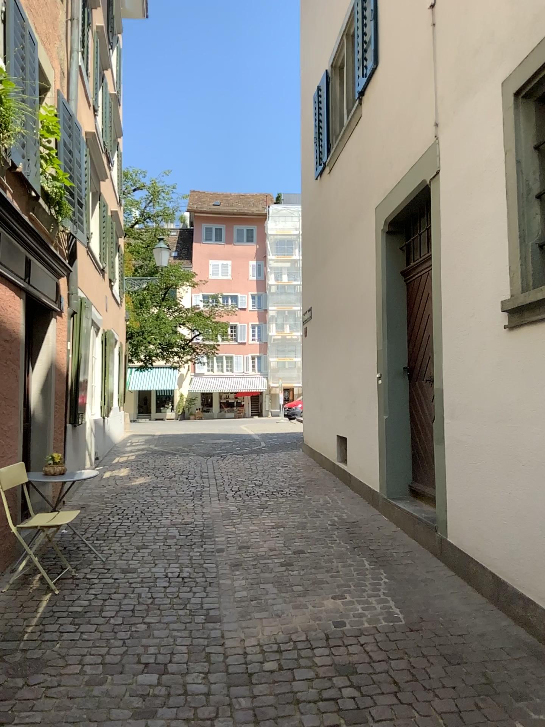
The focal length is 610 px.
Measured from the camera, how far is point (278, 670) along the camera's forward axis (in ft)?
9.78

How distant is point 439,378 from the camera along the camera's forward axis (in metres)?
4.59

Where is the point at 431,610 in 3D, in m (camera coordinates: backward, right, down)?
(-3.64, 0.95, 1.50)

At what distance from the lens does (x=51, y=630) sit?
338cm

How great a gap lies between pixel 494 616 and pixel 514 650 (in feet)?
1.44

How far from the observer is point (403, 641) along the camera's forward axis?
323 cm

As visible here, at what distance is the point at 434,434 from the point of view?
4680 mm

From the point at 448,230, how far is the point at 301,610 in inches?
112

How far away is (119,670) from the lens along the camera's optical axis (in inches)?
116

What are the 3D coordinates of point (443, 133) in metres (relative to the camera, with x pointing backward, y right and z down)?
(-4.56, 1.27, -1.71)

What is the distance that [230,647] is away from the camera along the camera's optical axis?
3.23 metres

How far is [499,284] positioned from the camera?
3.62m

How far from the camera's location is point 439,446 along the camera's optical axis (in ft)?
15.2

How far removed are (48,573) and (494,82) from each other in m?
4.40

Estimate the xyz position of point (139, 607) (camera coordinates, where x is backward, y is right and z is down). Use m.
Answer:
(-3.74, -0.83, 1.52)

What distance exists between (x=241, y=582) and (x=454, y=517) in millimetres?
1613
